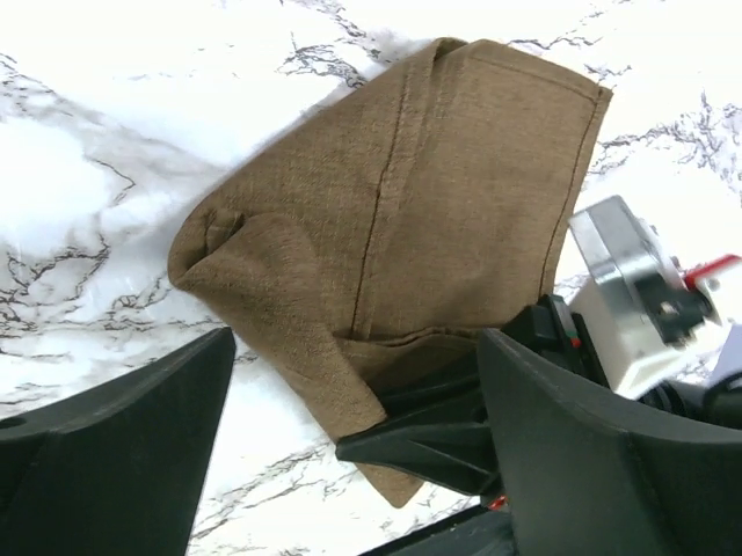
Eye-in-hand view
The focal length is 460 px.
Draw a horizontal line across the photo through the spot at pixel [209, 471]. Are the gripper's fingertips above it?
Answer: yes
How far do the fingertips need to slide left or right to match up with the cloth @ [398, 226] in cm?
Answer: 1.9 right
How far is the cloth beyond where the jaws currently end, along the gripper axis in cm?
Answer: 9.1
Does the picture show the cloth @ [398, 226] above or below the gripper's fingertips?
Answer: above
